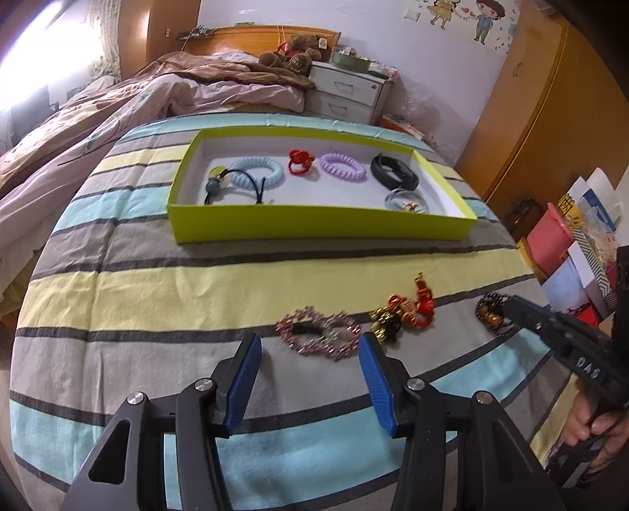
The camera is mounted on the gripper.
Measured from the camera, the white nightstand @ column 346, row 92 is 983 millimeters away.
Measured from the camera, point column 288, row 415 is 108 millimeters away.
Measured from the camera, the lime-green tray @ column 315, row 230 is 175 millimeters away.
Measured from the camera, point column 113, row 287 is 122 millimeters away.
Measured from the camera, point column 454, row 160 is 1359 millimeters away.
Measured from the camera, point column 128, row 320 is 114 millimeters away.
